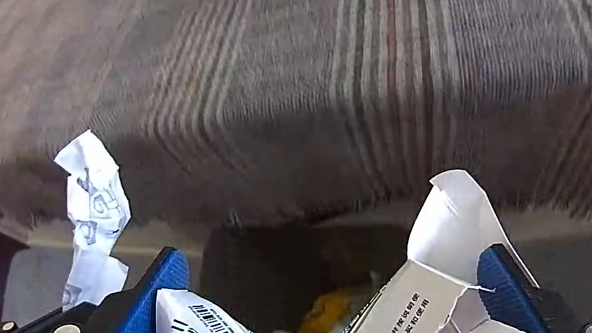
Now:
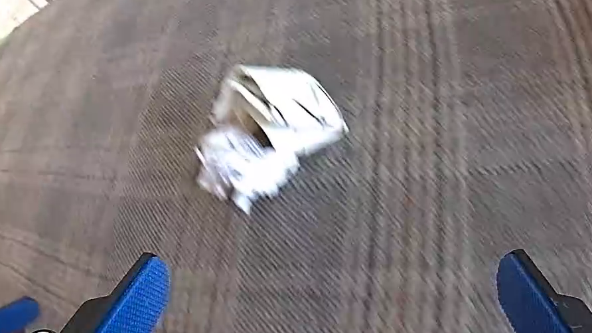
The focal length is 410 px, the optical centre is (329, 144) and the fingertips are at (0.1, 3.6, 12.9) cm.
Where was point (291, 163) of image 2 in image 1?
out of view
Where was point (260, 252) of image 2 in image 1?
[266, 2]
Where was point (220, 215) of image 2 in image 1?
out of view
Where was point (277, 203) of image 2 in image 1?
out of view
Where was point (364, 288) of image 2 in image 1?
[356, 4]
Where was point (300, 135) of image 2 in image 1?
out of view
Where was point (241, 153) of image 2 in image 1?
out of view
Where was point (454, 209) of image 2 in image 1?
out of view
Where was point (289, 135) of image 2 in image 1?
out of view
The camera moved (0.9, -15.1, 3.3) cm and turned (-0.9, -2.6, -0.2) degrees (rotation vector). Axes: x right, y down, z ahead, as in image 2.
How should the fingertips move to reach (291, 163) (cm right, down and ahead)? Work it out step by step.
In image 1: out of view, so can't triangulate
Depth by eye ≈ 22.0 cm
Right of the camera = (x - centre x) * depth / focal length = (291 - 329) * 22.0 / 410 = -2.0 cm
Down from the camera = (y - centre y) * depth / focal length = (163 - 144) * 22.0 / 410 = 1.0 cm
Offset = (right, down, depth) - fingertips = (-2.0, 1.0, 22.0) - (0.1, 3.6, 12.9) = (-2.1, -2.6, 9.1) cm
Is that point where the fingertips would close? no
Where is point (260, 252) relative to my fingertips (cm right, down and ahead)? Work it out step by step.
In image 1: (266, 2)
Lens distortion: small
With the camera's turn undone = (266, 2) rotated by (0.9, 2.6, 0.2) degrees = (285, -5)
Parallax in y = -5 - 252 = -257 px
Pixels from centre = -5 - 144 = -149 px
Depth = (focal length * move down - pixels from centre * move ahead) / parallax = (410 * (-15.1) - (-149) * 3.3) / (-257) = (-6191 - (-491.7)) / (-257) = -5699.3 / (-257) = 22.2 cm
Right of the camera ≈ -3.9 cm
Down from the camera ≈ 6.0 cm
Offset = (right, down, depth) - fingertips = (-3.9, 6.0, 22.2) - (0.1, 3.6, 12.9) = (-4.0, 2.4, 9.3) cm
Is that point where the fingertips would close? no
